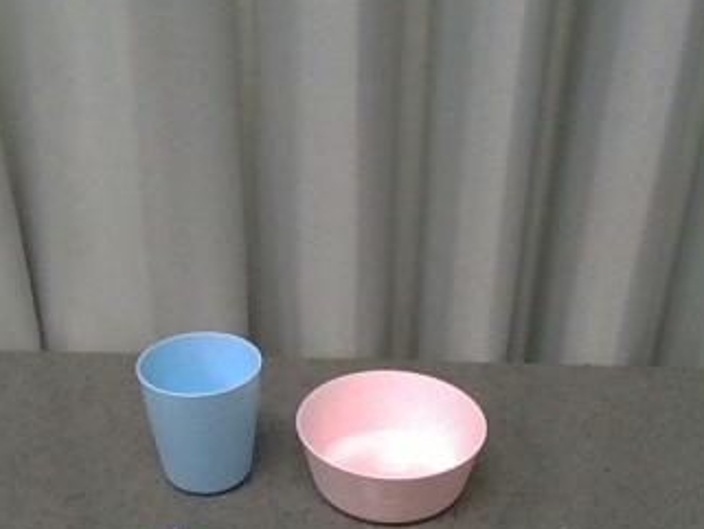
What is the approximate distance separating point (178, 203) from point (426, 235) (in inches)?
7.76

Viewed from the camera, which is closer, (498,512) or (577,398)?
(498,512)

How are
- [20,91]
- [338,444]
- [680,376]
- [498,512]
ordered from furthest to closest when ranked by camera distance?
[680,376] → [20,91] → [338,444] → [498,512]

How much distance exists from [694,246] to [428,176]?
8.65 inches

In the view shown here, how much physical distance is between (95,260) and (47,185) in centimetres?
6.7

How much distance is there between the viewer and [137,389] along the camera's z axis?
66.0 centimetres

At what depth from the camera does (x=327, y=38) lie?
2.058 feet

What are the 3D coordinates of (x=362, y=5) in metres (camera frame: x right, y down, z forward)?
(0.007, -0.173, 0.617)

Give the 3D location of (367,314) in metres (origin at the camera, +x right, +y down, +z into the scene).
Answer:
(0.012, 0.042, 0.715)

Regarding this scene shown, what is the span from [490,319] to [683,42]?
0.241 meters

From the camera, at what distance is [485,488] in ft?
1.826

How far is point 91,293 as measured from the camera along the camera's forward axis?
0.700 metres

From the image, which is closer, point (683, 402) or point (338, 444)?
point (338, 444)

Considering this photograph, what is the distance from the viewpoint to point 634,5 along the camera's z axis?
62.9 centimetres

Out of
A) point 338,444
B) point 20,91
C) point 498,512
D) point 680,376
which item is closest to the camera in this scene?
point 498,512

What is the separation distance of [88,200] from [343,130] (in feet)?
0.658

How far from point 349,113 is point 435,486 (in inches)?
11.02

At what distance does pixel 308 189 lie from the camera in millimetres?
675

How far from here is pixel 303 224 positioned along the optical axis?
684mm

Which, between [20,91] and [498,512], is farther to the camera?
[20,91]

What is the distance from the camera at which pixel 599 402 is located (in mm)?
656

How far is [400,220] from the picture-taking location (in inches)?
27.82

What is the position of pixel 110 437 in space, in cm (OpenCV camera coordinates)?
(-17.1, 12.2, 60.1)
